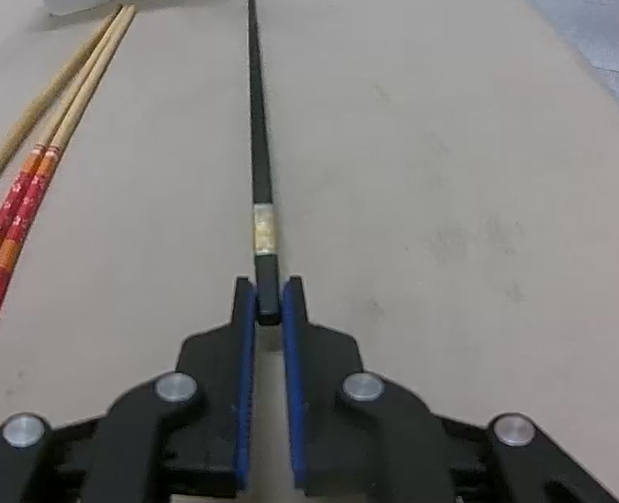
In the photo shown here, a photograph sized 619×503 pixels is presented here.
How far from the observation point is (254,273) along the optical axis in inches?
5.42

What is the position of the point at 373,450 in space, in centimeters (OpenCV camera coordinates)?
(1.1, 3.2, 7.3)

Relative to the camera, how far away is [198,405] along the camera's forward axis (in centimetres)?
8.0

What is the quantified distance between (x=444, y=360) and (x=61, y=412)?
0.106 metres

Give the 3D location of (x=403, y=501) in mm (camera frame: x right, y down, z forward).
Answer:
(13, 35, 60)

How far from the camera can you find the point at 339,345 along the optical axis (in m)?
0.099

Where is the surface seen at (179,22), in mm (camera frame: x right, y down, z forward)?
(-76, -134, 260)

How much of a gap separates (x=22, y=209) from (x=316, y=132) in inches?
4.74

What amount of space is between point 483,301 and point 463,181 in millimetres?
47

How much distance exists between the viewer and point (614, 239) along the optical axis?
0.139 metres

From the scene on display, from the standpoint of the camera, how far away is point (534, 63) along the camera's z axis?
0.657ft

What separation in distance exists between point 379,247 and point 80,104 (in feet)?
0.530

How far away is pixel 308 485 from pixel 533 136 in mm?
153

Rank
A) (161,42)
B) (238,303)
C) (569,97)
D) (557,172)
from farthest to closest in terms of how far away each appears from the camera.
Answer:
(161,42), (569,97), (557,172), (238,303)

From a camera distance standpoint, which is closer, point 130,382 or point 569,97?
point 130,382

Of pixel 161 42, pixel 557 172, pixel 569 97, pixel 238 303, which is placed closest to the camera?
pixel 238 303

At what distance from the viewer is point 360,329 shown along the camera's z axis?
0.133 meters

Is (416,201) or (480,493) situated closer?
(480,493)

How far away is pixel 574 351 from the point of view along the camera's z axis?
119 mm

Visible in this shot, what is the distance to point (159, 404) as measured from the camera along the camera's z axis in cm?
7.6

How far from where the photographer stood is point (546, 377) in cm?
11.6

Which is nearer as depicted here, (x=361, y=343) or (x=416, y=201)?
(x=361, y=343)

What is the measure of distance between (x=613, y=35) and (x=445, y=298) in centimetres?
141.6
